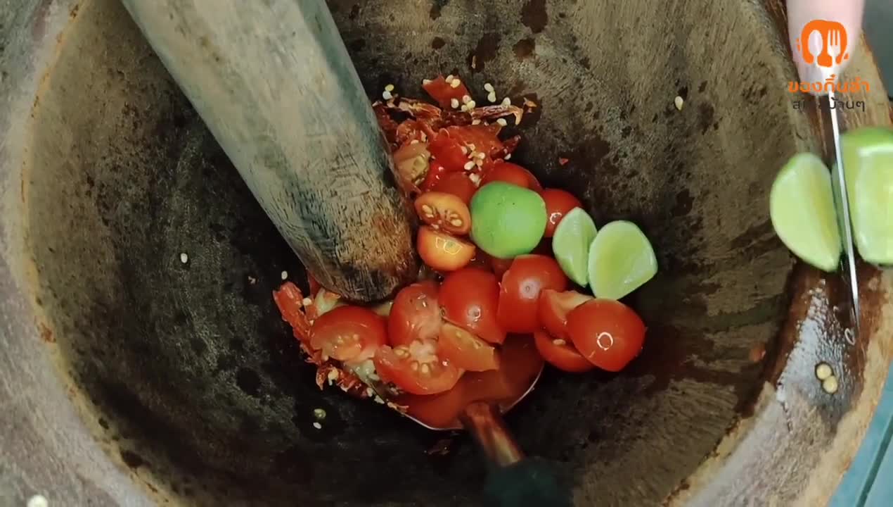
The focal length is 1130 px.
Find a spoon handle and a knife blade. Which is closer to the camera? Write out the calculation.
Spoon handle: pixel (491, 434), depth: about 46.8 cm
Knife blade: pixel (845, 219), depth: about 38.9 cm
Compare the depths: 38.9 < 46.8
Closer to the camera: knife blade
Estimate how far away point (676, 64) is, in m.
0.45
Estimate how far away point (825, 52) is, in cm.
39.7
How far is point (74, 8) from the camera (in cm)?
41.3
